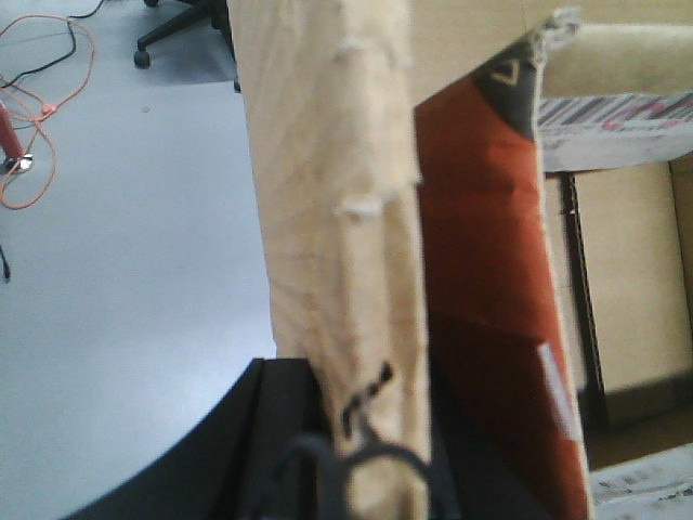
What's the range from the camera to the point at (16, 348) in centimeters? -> Approximately 105.5 centimetres
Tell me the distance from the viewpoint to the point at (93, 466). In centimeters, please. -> Approximately 100.9 centimetres
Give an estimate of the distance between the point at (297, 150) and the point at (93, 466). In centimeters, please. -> Approximately 109.3 centimetres
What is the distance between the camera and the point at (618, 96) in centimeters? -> Approximately 17.6 centimetres
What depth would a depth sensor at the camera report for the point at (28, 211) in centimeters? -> Approximately 114.1 centimetres
